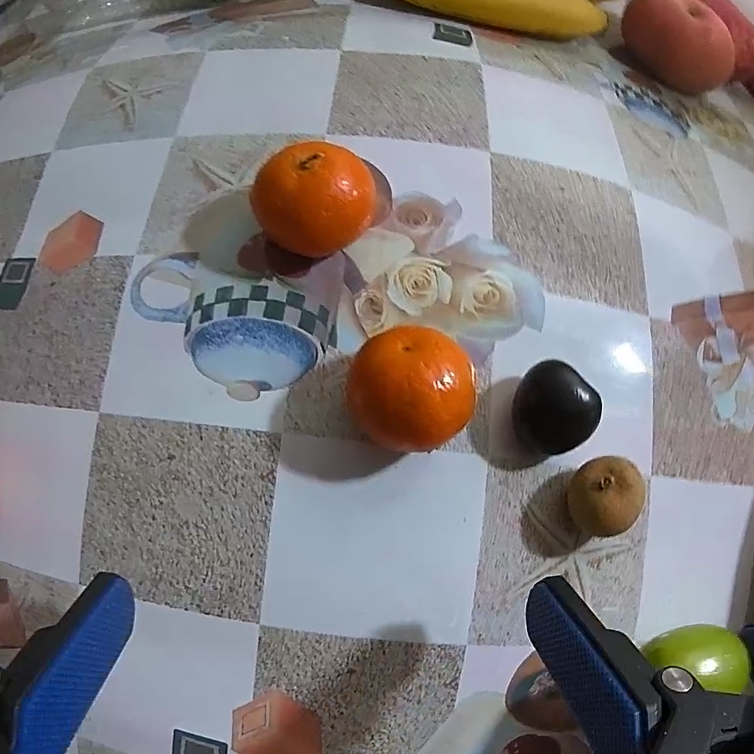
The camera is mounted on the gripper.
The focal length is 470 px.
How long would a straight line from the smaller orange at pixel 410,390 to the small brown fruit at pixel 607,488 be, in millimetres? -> approximately 67 mm
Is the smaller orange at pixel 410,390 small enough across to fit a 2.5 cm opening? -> no
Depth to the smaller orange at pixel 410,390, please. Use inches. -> approximately 4.7 in
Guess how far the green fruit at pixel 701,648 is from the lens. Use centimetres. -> approximately 10.6 cm
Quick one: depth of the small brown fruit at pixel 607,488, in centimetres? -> approximately 12.1 cm
